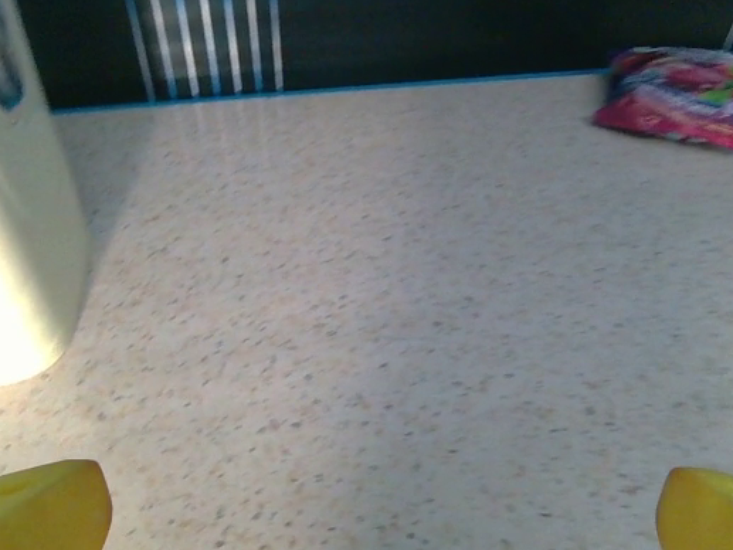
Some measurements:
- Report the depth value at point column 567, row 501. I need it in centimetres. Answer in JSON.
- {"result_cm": 21.5}
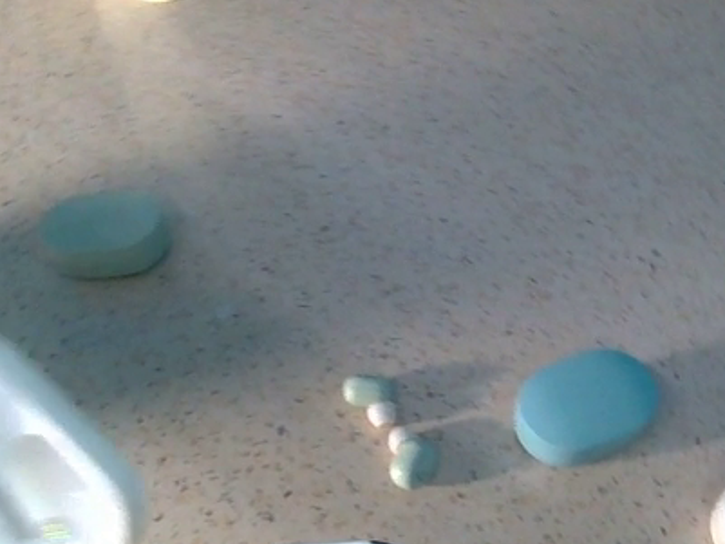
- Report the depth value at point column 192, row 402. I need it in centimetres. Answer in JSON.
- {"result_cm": 31.7}
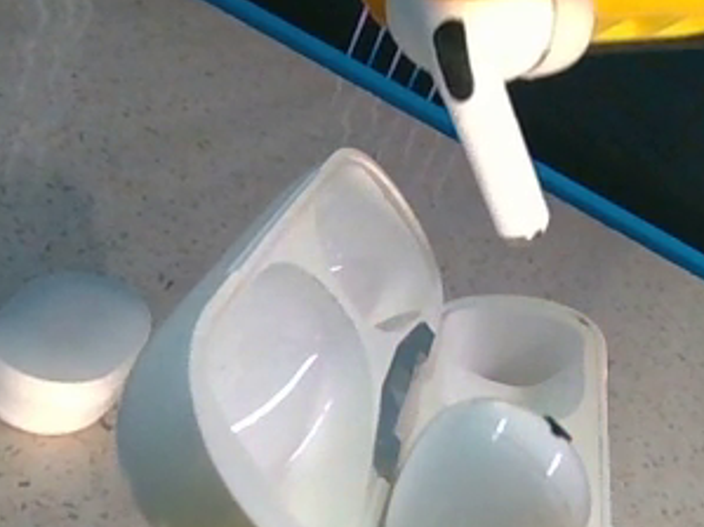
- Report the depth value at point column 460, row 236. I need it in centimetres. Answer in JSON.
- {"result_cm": 50.1}
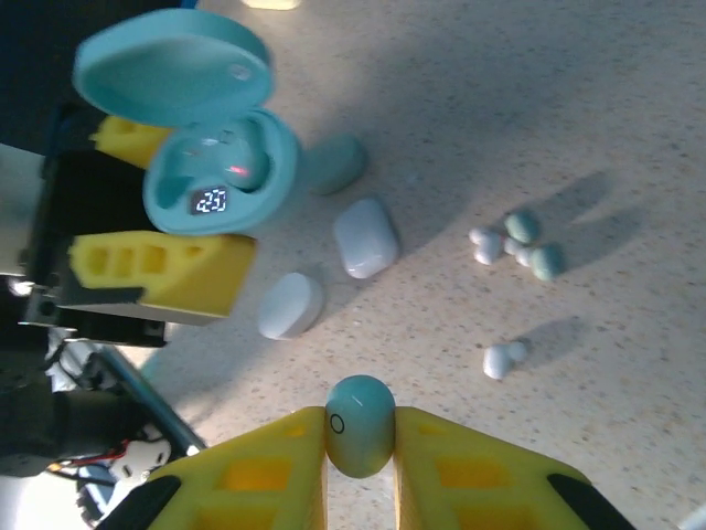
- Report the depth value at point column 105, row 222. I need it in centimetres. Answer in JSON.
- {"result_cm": 18.0}
